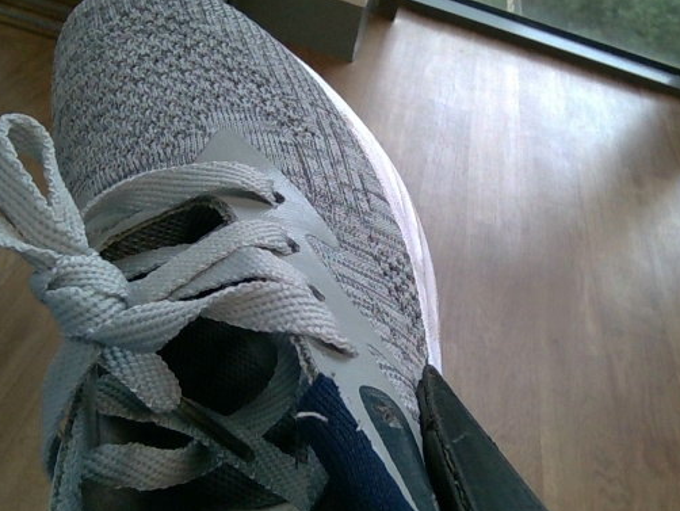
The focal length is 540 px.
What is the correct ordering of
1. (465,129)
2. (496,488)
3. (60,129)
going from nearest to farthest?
1. (496,488)
2. (60,129)
3. (465,129)

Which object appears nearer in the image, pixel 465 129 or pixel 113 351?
pixel 113 351

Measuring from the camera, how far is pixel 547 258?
84.2cm

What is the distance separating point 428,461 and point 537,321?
0.732 meters

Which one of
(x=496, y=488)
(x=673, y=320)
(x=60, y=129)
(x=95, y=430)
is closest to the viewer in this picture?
(x=496, y=488)

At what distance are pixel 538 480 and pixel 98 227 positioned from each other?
0.624m

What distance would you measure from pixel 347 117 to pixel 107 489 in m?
0.103

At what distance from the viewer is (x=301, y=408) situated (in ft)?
0.231

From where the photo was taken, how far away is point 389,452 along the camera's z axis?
2.74 inches

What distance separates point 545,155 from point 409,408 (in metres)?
1.057

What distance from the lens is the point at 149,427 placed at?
0.318 ft

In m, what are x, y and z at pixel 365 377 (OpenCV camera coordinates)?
(0.004, 0.018, 0.079)

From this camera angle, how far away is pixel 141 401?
9.3cm

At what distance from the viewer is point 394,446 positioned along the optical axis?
71 millimetres

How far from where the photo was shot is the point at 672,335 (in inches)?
31.38

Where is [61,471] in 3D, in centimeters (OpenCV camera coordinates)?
(-4.6, 3.6, 9.1)

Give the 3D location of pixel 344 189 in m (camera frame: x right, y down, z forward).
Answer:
(0.001, -0.016, 0.128)

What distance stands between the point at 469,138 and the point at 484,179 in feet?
0.374

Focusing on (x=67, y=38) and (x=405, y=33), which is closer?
(x=67, y=38)

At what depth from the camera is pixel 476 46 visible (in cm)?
128.1

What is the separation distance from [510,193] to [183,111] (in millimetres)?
868

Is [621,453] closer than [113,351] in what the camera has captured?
No

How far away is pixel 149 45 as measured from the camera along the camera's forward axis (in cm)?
14.6
